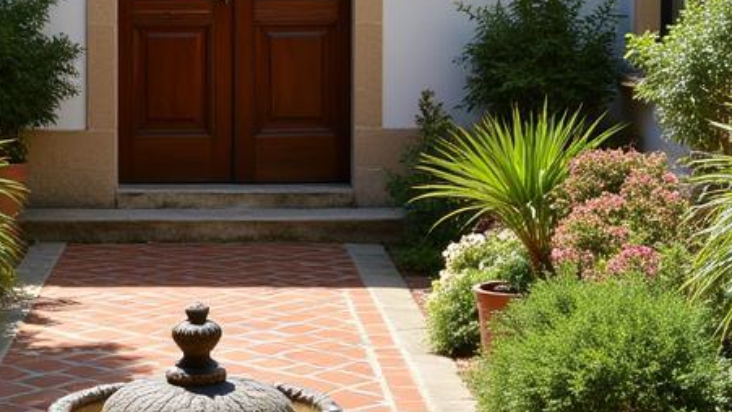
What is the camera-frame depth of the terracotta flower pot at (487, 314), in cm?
743.8
